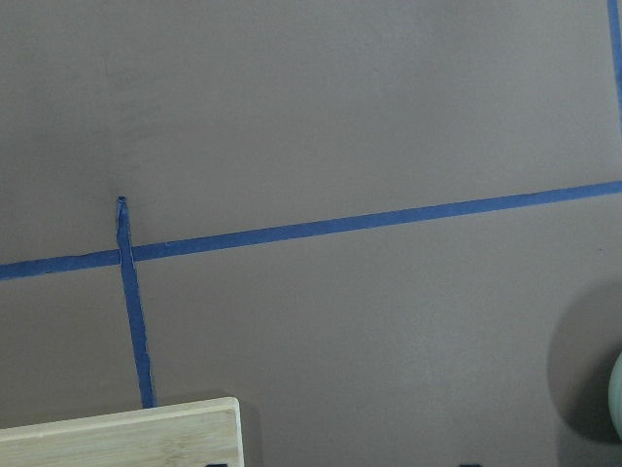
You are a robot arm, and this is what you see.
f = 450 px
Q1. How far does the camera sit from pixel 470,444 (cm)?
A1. 35.8cm.

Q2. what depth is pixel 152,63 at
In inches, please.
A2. 11.9in.

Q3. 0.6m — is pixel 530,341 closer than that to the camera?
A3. Yes.

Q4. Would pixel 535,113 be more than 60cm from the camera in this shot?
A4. No.

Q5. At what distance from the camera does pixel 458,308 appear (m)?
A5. 0.352m.

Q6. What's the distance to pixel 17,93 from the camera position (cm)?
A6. 28.7cm.

